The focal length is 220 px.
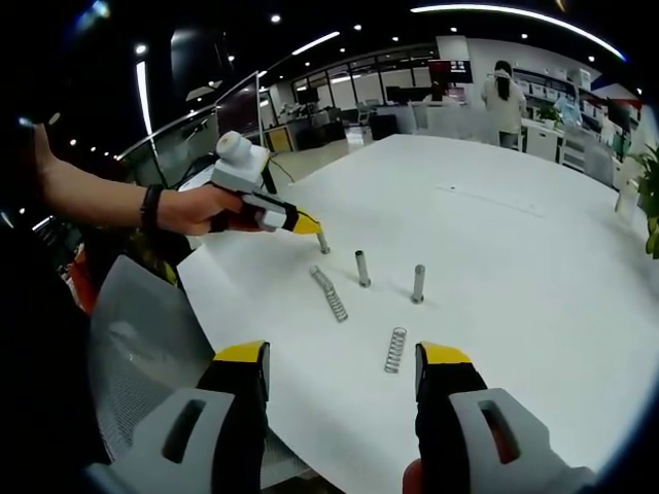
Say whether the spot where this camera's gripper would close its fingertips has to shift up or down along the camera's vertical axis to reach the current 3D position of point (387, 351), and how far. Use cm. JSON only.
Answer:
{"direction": "down", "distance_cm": 5.1}

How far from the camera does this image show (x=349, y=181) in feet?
2.029

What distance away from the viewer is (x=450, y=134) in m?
1.006

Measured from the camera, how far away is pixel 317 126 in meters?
4.668

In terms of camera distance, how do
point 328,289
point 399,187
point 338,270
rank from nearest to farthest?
point 328,289 → point 338,270 → point 399,187

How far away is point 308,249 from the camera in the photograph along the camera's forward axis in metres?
0.402

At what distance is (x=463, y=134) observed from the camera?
3.200ft

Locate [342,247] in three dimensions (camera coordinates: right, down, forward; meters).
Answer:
(0.008, -0.006, 0.385)

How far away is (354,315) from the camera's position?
27.2 cm

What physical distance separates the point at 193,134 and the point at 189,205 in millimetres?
6302

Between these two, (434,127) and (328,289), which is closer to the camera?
(328,289)

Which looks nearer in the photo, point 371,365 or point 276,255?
point 371,365

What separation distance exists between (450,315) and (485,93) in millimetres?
2529

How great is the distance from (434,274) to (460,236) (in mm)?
109

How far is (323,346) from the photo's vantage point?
24.5 centimetres

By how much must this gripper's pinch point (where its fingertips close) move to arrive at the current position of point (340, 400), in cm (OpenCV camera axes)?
(-0.2, 9.4, 6.3)

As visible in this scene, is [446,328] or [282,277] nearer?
[446,328]

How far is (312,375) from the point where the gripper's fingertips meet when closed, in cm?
12.7

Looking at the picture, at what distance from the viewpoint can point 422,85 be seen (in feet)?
14.108

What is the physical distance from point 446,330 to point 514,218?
310 millimetres

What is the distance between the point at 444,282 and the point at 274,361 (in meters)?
0.249

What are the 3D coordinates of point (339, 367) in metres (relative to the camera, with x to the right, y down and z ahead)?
(0.001, 0.131, 0.220)

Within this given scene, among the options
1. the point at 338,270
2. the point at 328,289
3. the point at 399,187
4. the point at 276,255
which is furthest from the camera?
the point at 399,187

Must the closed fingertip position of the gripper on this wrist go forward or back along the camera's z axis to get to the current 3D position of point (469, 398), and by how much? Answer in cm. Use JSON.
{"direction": "back", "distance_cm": 7.6}

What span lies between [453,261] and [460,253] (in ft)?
0.077

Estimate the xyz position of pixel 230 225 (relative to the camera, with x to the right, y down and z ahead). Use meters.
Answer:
(-0.164, -0.038, 0.302)

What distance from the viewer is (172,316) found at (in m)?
0.305
